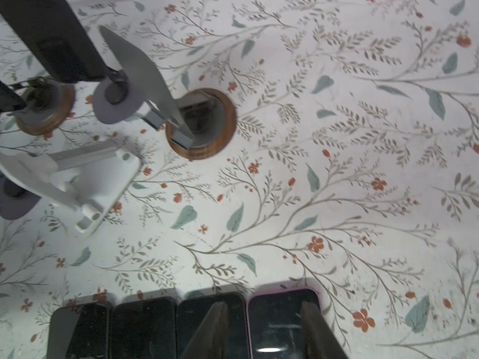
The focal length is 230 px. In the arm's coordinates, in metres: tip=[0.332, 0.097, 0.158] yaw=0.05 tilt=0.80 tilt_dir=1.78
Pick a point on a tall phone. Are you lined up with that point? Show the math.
Tall phone: pixel (78, 342)
Where the gripper would land, going straight down: (285, 288)
Error right in the picture: about -0.216 m
Error up in the picture: about -0.049 m
Picture right, in the arm's axes = (cos(yaw), sin(yaw)) = (cos(0.05), sin(0.05)) = (0.999, 0.050)
Picture up, in the arm's axes = (-sin(yaw), cos(yaw)) = (-0.050, 0.999)
Move = error right * picture right + error up * picture up = -0.216 * (0.999, 0.050) + (-0.049) * (-0.050, 0.999) = (-0.213, -0.060) m
Target = tip + move = (0.332, 0.097) + (-0.213, -0.060) = (0.119, 0.037) m
Distance to move = sqrt((-0.213)^2 + (-0.060)^2) = 0.221 m
Lined up (within 0.02 m)? 0.221 >= 0.02, so no
